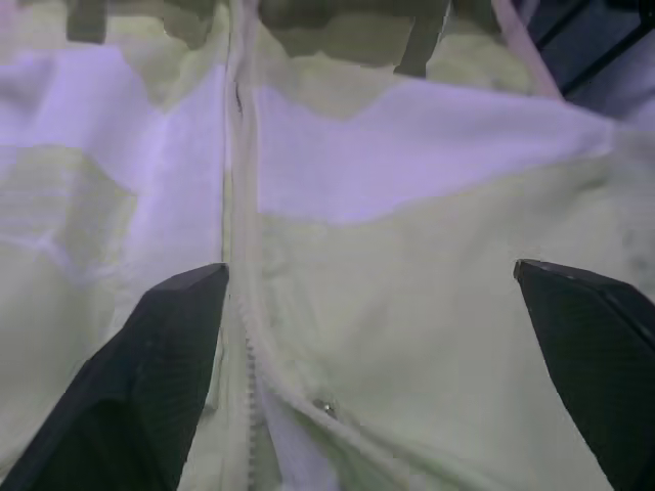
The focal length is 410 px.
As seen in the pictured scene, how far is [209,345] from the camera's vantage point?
0.282 feet

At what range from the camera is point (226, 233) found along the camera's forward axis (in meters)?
0.164

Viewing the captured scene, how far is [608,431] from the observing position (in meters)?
0.071

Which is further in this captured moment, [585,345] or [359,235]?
[359,235]

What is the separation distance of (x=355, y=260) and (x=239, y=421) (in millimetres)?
74

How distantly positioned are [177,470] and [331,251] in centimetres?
10.8

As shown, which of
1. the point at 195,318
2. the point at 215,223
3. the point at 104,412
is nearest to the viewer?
the point at 104,412

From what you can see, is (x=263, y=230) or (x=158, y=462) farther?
(x=263, y=230)

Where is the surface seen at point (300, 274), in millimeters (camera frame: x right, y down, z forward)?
(-11, 11, 157)

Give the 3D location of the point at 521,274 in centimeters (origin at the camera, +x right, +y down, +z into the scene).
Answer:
(4.8, 0.7, 9.9)

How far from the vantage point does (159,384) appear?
0.064 meters

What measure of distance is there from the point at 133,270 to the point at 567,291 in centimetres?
14.3

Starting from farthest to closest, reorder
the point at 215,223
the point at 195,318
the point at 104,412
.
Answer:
the point at 215,223
the point at 195,318
the point at 104,412

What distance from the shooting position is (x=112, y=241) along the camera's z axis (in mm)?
163

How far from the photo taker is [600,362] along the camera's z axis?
72 millimetres

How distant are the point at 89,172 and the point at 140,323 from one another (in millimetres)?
136

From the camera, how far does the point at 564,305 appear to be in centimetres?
8.2

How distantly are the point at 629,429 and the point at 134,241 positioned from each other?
0.163m

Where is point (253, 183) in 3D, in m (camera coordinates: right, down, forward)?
(-0.033, -0.028, 0.179)

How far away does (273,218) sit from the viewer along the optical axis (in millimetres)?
168

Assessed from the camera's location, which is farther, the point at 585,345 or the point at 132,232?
the point at 132,232

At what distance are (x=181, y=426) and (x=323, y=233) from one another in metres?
0.110

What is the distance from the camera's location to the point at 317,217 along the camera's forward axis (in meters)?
0.175
